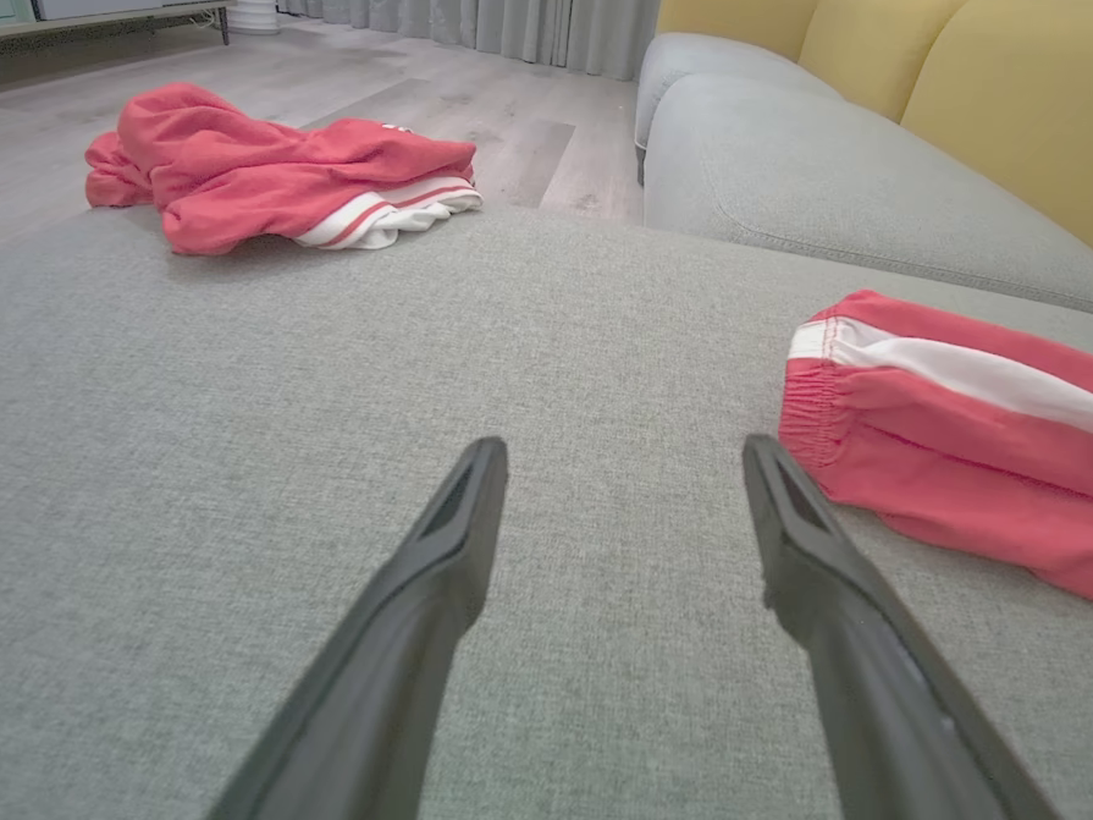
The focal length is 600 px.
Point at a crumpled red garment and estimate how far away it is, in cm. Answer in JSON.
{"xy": [280, 171], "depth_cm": 30.5}
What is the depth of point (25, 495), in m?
0.173
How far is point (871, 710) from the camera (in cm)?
6.2
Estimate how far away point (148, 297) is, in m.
0.260
